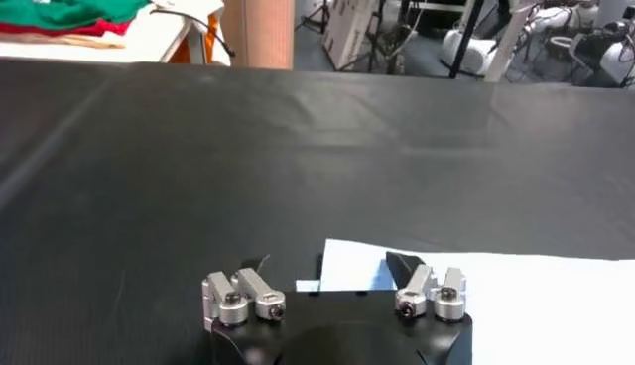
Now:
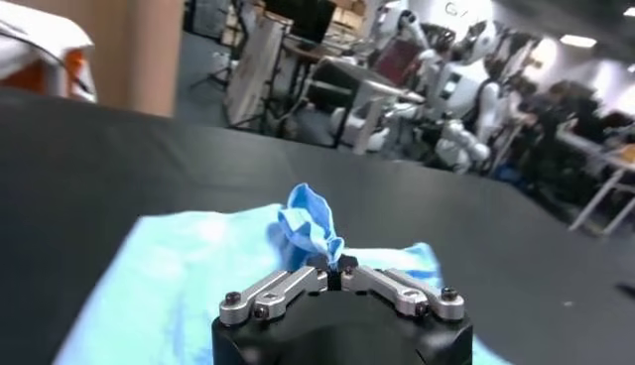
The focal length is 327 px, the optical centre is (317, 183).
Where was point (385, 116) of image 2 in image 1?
[526, 30]
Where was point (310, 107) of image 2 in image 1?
[413, 35]
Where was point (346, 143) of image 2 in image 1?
[463, 71]
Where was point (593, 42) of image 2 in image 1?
out of view
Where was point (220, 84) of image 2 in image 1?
[317, 26]
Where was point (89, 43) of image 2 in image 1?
[222, 4]
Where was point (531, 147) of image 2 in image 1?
out of view
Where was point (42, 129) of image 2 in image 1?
[246, 105]
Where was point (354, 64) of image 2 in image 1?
out of view
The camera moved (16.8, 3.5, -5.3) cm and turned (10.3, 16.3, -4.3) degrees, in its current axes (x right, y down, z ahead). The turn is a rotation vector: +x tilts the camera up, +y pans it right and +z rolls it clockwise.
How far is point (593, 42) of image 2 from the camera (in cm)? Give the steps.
Match in image 1: out of view, so can't triangulate
Depth ≈ 478.1 cm
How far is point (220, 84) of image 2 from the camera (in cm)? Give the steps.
Match in image 1: (317, 26)
Lens distortion: small
With the camera's turn undone = (317, 26) rotated by (-10.3, -16.3, 4.3) degrees = (234, 86)
Shift in x = 234 − 220 = 14 px
Pixels from centre = 234 − 317 = -83 px
Depth = (focal length × move right − pixels from centre × move ahead) / shift = (327 × 16.8 − (-83) × (-5.3)) / 14 = (5493.6 − 439.9) / 14 = 5053.7 / 14 = 361.0 cm
